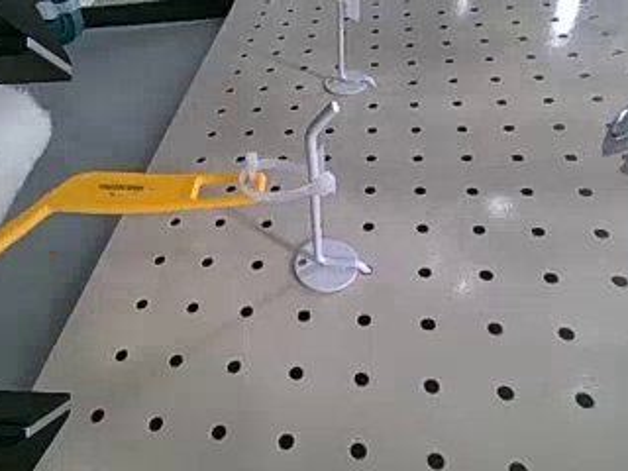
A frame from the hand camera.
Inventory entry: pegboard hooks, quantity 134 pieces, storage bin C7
<question>does the spot at pixel (193, 59) sit further than 960 mm away from the lens</question>
<answer>No</answer>
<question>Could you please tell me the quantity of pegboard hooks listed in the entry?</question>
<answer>134 pieces</answer>
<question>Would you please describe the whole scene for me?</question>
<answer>A pale board with rows of dark round holes fills most of the view, with white metal hooks fitted to it. A yellow handle with a clear plastic loop reaches in from the left, and the loop is around the nearest hook. Dark gripper parts show at the left edge, beside a grey surface.</answer>
<question>How far is the white hook at (316, 187) from me, looking through this camera? Measure in millimetres. Answer in a sentence.</question>
<answer>Its depth is about 170 mm.</answer>
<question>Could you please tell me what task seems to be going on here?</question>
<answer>A yellow-handled item seems to be being hung on or taken off a pegboard hook by its loop.</answer>
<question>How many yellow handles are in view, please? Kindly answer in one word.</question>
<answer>One</answer>
